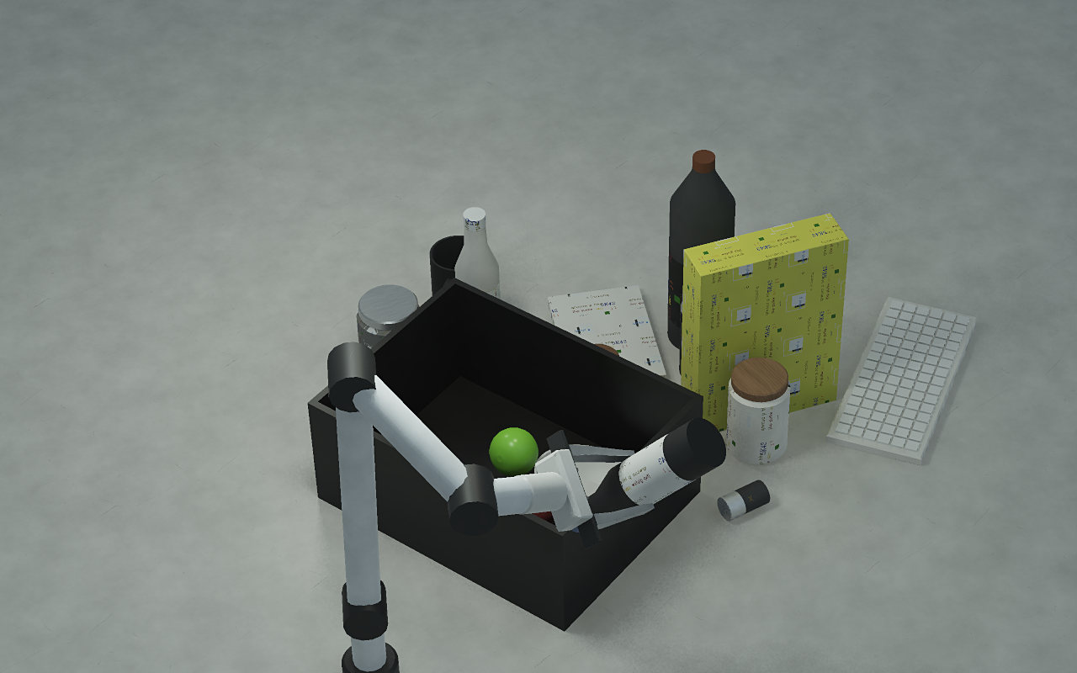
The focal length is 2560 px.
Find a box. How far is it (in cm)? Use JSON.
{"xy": [766, 310], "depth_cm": 330.3}
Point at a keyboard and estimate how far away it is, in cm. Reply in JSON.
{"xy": [902, 380], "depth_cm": 346.3}
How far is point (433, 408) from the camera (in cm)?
346.1
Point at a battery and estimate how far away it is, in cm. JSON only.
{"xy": [743, 500], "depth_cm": 328.2}
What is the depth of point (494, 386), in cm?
347.3
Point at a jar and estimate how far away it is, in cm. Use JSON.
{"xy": [758, 410], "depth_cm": 330.0}
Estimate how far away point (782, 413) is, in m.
3.32
